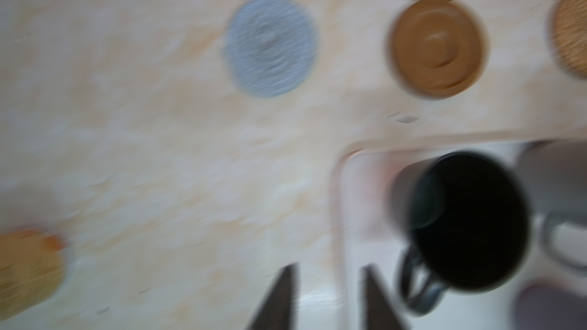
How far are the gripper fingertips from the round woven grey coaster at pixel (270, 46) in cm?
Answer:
24.0cm from the fingertips.
